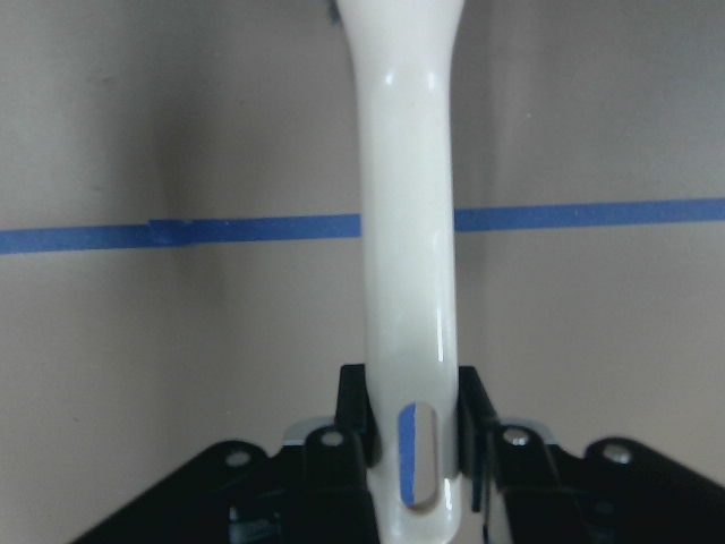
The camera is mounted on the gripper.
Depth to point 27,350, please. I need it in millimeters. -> Roughly 227 mm from the viewpoint.
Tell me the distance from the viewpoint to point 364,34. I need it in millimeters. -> About 127 mm.
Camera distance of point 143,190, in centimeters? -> Somewhere near 20.4 cm.
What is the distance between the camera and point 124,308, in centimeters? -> It's 22.2 cm away.
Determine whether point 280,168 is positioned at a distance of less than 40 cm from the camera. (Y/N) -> Y
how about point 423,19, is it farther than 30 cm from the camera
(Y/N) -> N
